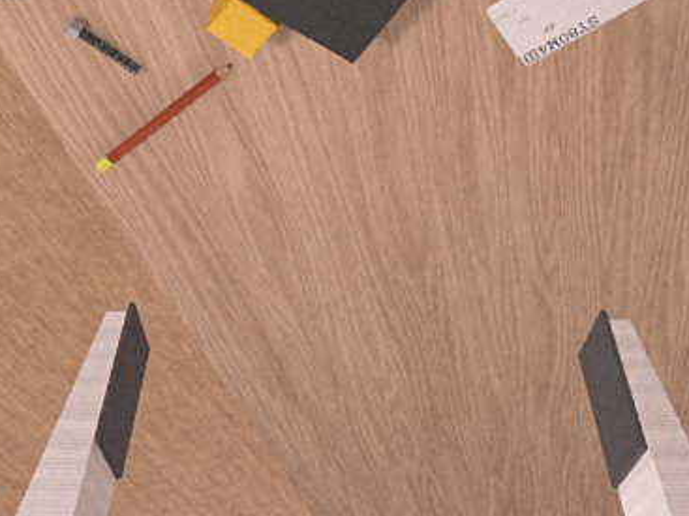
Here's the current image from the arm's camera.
farther of the card at column 569, row 0 and the surface at column 310, row 466	The surface at column 310, row 466
less depth (the surface at column 368, row 363 vs the surface at column 233, row 132)	The surface at column 233, row 132
camera-to-surface at column 109, row 62 distance	454 mm
the surface at column 124, row 164 depth from viewpoint	526 mm
